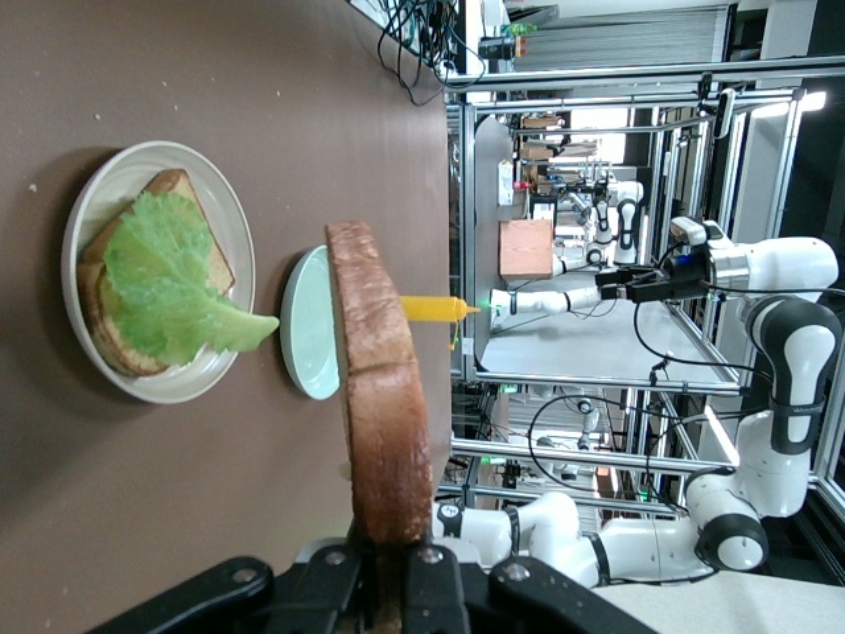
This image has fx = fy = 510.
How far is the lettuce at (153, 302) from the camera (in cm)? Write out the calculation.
Actual size ≈ 7.8 cm
Edges: (117, 328), (208, 264)
Size in pixels = √((208 - 117)² + (328 - 264)²) = 111 px
Depth = focal length × actual size / size in pixels = 510 × 7.8 / 111 = 35.8 cm
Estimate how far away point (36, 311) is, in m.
0.314
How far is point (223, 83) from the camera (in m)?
0.487
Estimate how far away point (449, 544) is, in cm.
13.4
